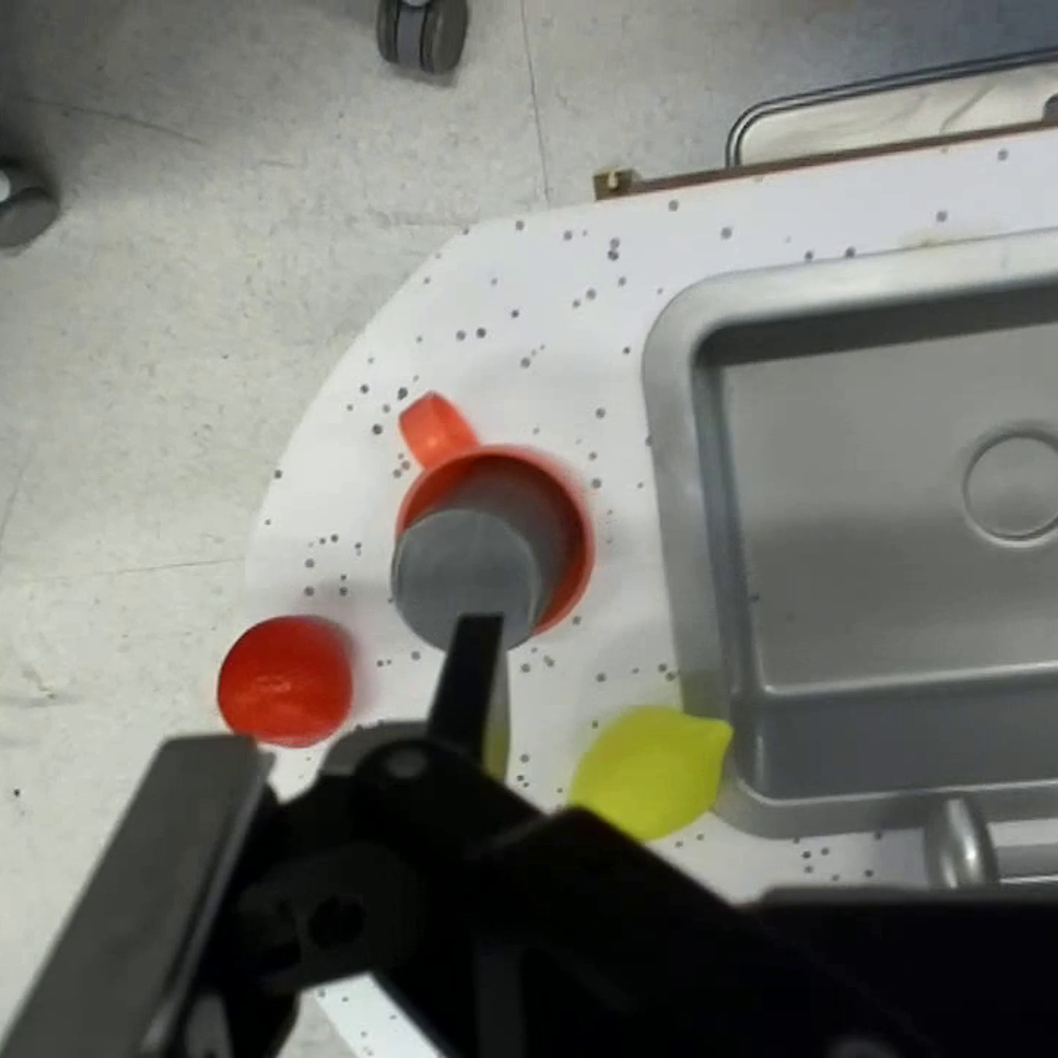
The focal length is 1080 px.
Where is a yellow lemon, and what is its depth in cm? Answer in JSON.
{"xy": [651, 770], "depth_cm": 33.1}
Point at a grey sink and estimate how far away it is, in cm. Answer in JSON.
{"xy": [858, 589], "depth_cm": 41.5}
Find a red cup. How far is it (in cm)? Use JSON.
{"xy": [438, 425], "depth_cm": 33.0}
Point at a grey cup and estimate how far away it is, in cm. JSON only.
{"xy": [466, 566], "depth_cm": 28.4}
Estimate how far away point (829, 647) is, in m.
0.422
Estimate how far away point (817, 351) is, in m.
0.393
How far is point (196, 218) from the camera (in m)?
0.869
